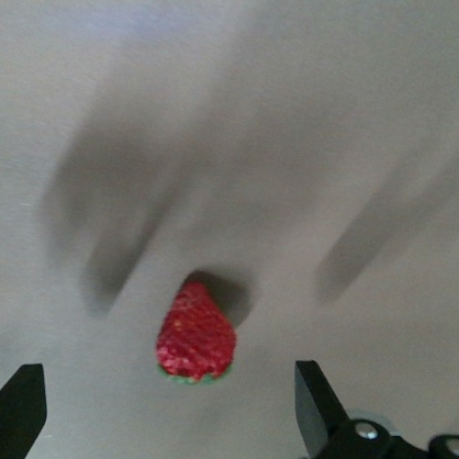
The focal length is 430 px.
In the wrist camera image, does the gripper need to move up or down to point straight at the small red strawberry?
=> up
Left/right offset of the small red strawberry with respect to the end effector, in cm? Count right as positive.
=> 0.9
